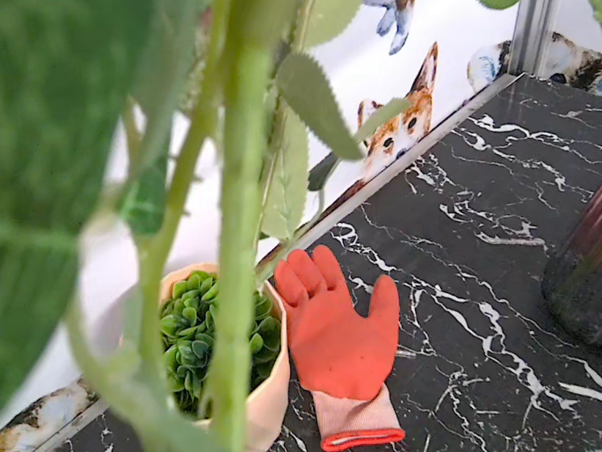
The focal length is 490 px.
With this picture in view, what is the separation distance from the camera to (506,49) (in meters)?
0.761

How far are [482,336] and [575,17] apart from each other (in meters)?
0.465

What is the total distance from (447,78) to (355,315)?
0.352m

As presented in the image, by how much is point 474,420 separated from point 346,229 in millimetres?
233

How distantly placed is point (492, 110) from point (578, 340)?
33.1 centimetres

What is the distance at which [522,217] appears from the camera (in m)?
0.580

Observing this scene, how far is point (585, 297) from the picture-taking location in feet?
1.454

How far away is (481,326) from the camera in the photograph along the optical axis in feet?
1.633

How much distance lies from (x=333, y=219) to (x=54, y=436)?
38.2cm

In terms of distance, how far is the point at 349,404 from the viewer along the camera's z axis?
1.471 feet

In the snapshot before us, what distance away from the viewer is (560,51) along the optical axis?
2.481 ft

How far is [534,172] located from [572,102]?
5.63 inches

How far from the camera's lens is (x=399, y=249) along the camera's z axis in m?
0.568

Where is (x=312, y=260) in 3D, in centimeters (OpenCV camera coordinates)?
(0.7, 3.5, 54.7)

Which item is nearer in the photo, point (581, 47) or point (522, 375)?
point (522, 375)

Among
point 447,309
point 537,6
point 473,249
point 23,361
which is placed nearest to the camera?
point 23,361

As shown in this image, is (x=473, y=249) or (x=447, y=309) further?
(x=473, y=249)

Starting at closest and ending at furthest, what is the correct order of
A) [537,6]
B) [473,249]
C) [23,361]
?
1. [23,361]
2. [473,249]
3. [537,6]

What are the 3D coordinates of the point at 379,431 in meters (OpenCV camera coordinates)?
(0.060, 0.159, 0.423)

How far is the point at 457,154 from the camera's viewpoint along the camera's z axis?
25.99 inches

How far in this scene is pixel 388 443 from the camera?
0.432 m

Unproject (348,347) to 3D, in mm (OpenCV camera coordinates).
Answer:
(39, 104, 466)

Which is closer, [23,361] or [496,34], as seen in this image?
[23,361]
